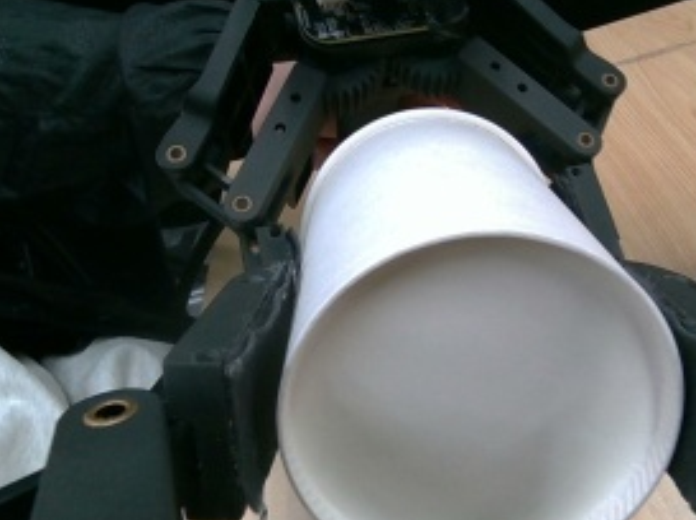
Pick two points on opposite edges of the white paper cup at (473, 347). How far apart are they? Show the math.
True span ≈ 4.9 cm
Edges: (294, 324), (678, 375)
Span in the image = √((678 − 294)² + (375 − 324)²) = 387 px
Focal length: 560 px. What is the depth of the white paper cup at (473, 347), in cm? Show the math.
Depth = focal length × true span / span in the image = 560 × 4.9 / 387 = 7.1 cm
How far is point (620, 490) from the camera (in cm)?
7.5
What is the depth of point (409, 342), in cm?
7.0
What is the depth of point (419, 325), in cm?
6.9
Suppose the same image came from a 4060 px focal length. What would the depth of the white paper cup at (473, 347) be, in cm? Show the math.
Depth = focal length × true span / span in the image = 4060 × 4.9 / 387 = 51.4 cm
